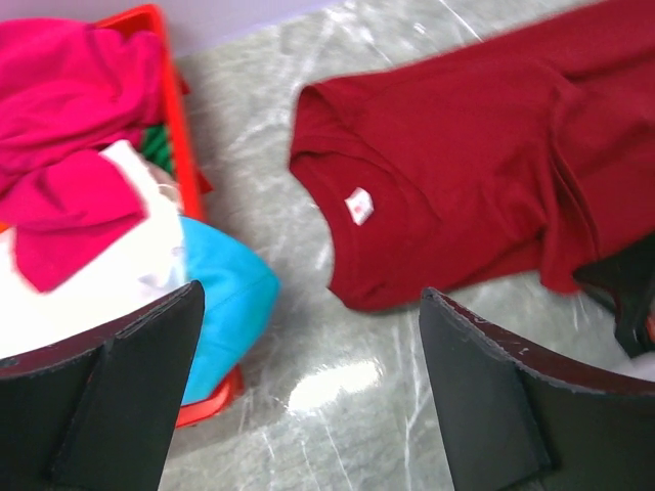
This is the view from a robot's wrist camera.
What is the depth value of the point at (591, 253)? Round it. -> 0.31 meters
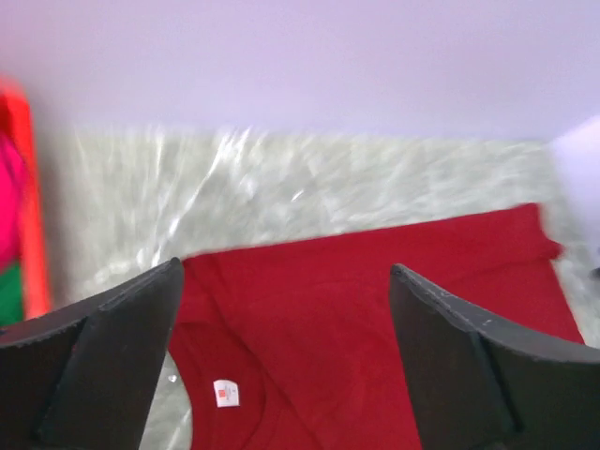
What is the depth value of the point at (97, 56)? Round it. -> 0.32 meters
